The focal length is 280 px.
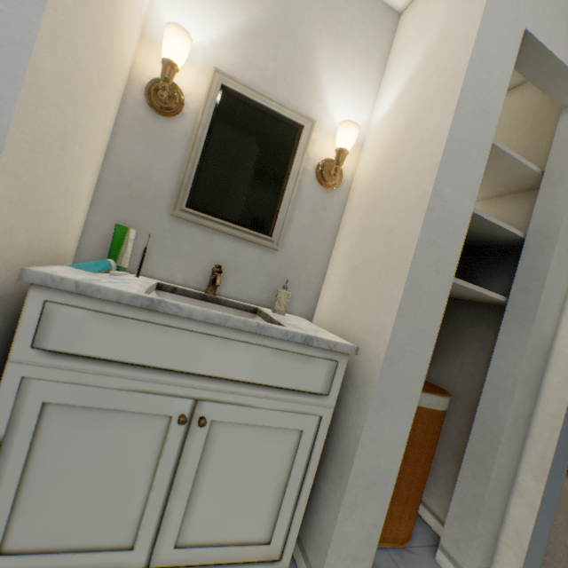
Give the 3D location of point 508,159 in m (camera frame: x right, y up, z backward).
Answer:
(1.00, 0.56, -1.27)

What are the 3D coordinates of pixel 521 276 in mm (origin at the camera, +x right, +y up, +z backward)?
(1047, 33, -1252)

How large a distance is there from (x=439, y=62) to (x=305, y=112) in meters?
0.56

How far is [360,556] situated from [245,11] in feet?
7.12

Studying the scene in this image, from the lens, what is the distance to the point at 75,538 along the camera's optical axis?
749 millimetres

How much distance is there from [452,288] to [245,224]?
1.04 m

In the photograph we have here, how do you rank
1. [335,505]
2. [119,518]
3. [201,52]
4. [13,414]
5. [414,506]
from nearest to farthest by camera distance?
[13,414]
[119,518]
[335,505]
[201,52]
[414,506]

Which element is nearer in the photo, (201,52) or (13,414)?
(13,414)

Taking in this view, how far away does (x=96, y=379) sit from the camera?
726 mm

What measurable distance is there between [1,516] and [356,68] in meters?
2.08

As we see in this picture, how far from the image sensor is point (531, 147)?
1.52 m

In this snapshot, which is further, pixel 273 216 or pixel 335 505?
pixel 273 216

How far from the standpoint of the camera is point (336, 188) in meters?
1.44

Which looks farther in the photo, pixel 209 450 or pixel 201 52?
pixel 201 52

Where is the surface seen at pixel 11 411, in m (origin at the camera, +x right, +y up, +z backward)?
(-0.65, -0.30, -0.68)

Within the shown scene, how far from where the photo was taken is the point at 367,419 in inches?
36.8

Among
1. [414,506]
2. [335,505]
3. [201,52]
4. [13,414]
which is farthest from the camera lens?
[414,506]

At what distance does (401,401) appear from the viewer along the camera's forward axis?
3.19 ft

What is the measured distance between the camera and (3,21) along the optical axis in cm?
56

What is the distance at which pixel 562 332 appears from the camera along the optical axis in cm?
119

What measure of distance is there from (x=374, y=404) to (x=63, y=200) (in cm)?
119

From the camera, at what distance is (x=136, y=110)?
1132 mm

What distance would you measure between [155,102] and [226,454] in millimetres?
1318
